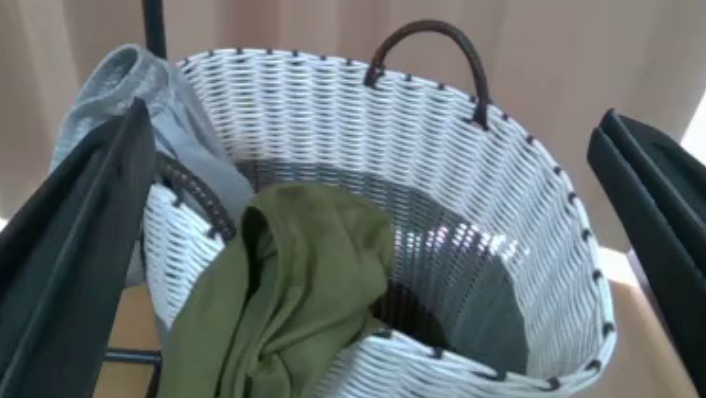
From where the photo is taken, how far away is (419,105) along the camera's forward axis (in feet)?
2.216

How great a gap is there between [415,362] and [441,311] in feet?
1.165

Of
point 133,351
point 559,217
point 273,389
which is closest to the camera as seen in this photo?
point 273,389

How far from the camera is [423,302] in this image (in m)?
0.756

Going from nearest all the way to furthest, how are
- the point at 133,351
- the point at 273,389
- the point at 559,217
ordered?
the point at 273,389 → the point at 559,217 → the point at 133,351

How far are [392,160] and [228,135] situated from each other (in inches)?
7.83

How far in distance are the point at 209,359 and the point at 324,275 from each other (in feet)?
0.284

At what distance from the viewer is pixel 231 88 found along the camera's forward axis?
28.51 inches

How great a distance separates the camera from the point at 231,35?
0.898m

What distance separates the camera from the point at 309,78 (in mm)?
709

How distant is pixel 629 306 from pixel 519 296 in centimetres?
53.7

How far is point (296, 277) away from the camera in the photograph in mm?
371

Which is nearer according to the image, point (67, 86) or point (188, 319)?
point (188, 319)

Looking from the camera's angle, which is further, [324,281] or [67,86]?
[67,86]

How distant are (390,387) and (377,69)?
1.218 ft

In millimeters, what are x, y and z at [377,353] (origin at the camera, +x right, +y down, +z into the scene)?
(15, 97, 393)

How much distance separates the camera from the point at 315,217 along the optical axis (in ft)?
1.253

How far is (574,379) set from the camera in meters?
0.391

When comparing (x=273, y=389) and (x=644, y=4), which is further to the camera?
(x=644, y=4)

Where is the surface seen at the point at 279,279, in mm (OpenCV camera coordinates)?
(-44, 47, 367)

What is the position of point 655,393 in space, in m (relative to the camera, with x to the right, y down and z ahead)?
(0.446, 0.285, 0.932)

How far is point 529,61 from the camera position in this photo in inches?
35.45

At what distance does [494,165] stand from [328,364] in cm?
33.2
